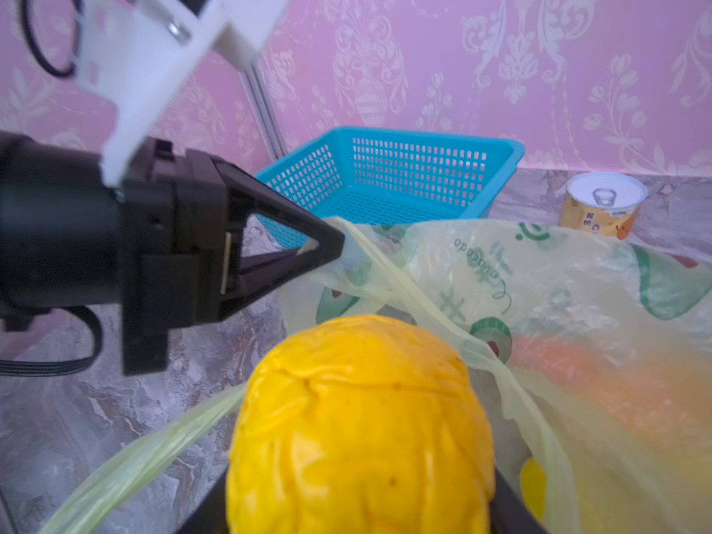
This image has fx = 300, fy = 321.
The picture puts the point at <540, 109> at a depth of 49.1cm.
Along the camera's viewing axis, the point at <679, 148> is 43.4cm out.
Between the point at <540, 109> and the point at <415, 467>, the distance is 59.5cm.
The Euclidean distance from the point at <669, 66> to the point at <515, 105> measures 18.4cm.
